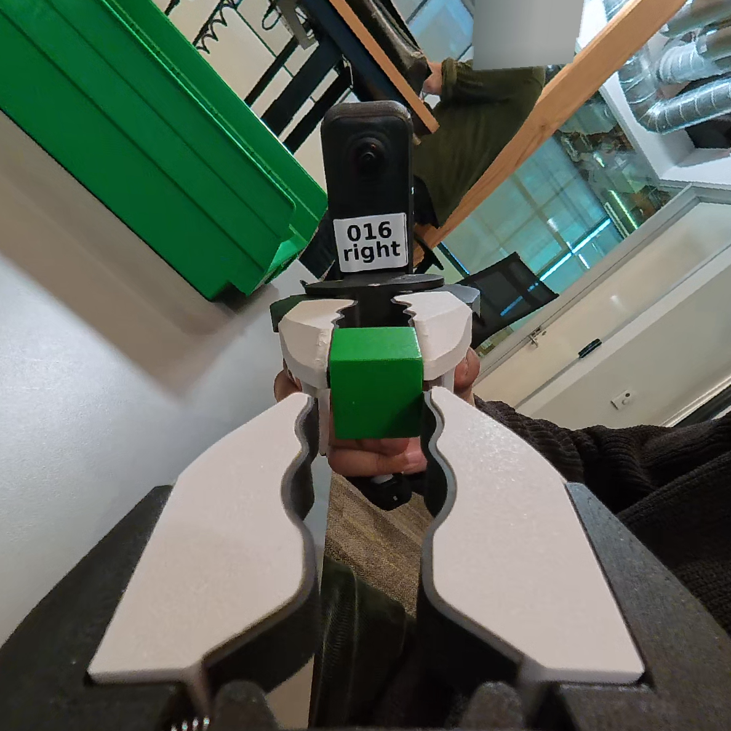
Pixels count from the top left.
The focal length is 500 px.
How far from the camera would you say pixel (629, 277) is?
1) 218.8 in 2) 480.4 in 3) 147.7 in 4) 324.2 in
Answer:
3)
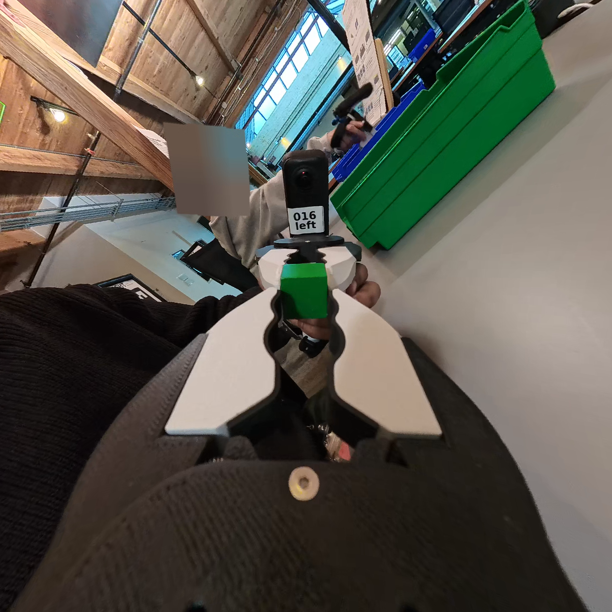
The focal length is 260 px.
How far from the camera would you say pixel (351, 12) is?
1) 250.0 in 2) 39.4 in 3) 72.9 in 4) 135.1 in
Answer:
2)
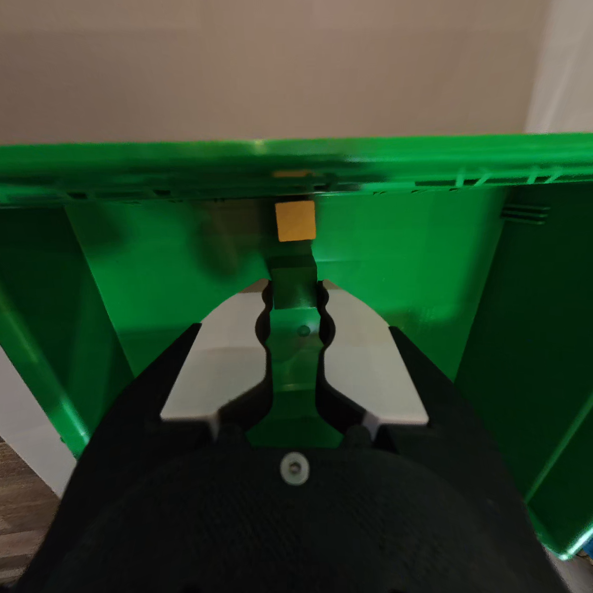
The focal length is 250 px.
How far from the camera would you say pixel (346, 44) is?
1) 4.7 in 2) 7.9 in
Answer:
1)
